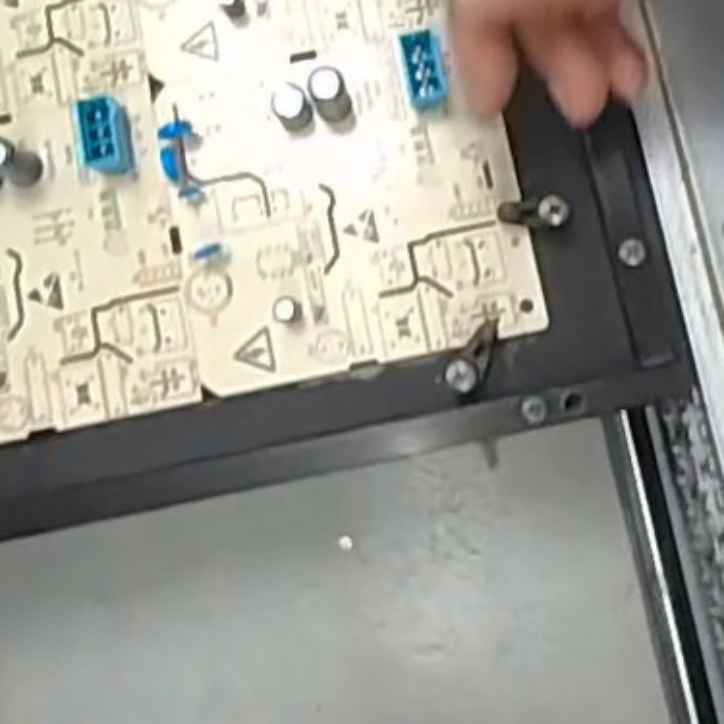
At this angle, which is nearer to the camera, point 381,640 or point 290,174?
point 290,174

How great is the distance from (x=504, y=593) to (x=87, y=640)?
0.15m

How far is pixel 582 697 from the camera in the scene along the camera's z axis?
409 mm

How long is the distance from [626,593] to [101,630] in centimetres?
18.5

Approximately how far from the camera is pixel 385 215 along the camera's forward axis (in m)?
0.32

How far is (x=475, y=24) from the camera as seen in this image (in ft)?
0.81

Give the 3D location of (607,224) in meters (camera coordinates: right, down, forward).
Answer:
(0.068, -0.038, 0.308)

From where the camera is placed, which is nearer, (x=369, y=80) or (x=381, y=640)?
(x=369, y=80)

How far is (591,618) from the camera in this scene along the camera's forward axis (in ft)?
1.33

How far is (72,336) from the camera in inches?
12.60

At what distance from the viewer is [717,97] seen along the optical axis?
0.975 feet

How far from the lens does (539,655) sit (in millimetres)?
410

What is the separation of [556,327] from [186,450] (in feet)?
0.35

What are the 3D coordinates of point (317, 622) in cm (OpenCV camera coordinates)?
(-1.5, 9.1, 42.0)

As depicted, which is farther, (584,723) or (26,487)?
(584,723)

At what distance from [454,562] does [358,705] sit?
6.0 cm

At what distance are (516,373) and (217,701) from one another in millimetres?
185

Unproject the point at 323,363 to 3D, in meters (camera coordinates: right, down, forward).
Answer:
(-0.010, 0.000, 0.315)

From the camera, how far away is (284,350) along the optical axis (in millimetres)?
315

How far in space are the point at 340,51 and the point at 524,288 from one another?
8.7cm

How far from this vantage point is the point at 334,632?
0.42 m
